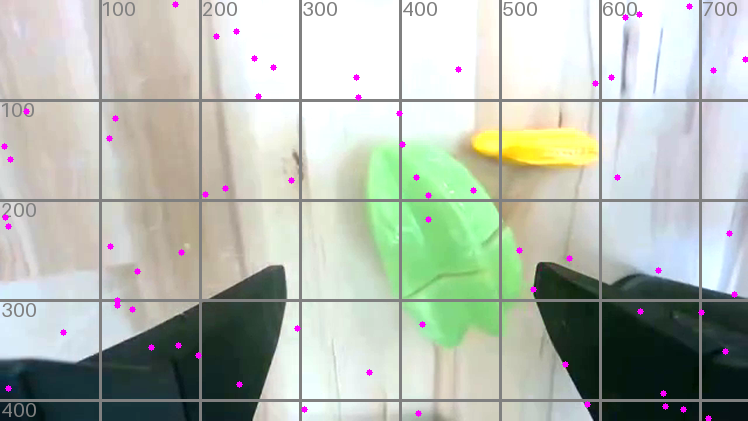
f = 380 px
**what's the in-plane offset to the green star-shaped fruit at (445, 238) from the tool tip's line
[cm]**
right by 1.3 centimeters and up by 0.2 centimeters

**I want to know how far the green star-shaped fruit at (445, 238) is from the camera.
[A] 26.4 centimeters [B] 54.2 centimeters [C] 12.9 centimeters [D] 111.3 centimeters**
C

